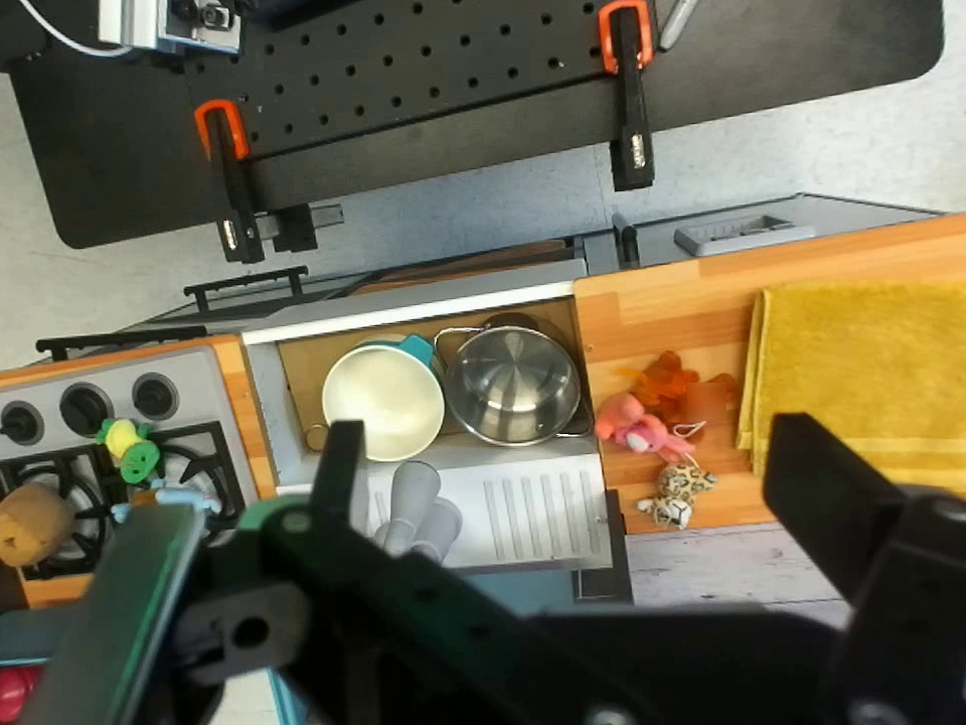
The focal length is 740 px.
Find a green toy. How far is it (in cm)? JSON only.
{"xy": [132, 453], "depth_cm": 71.1}
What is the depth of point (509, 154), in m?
0.496
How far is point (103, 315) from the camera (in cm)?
140.4
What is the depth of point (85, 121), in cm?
53.2
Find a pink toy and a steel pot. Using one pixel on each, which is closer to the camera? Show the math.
Pink toy: at (640, 428), depth ≈ 62.6 cm
Steel pot: at (514, 386), depth ≈ 74.2 cm
Compare the depths: 62.6 < 74.2
Answer: pink toy
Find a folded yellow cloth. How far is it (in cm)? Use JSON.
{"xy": [876, 364], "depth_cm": 60.0}
